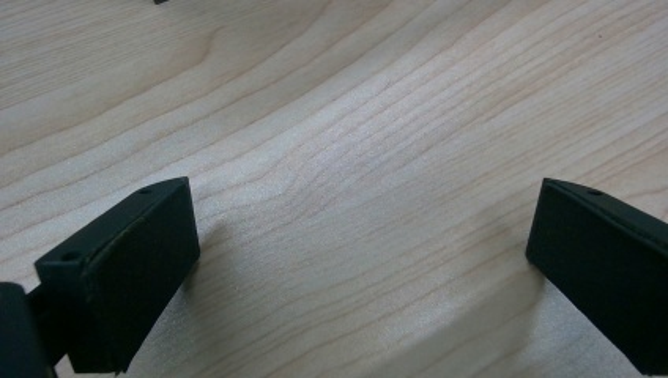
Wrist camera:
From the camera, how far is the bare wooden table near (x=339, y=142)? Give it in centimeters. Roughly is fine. It's about 13 cm away.
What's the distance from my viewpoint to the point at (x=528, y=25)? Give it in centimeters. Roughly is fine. Maybe 16 cm.
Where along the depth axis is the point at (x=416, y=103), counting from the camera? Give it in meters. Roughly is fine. Roughly 0.14 m.
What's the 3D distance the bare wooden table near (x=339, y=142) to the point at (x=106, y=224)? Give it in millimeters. That's roughly 84 mm.
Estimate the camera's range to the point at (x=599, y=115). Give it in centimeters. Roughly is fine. 14 cm.
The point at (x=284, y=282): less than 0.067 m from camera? no
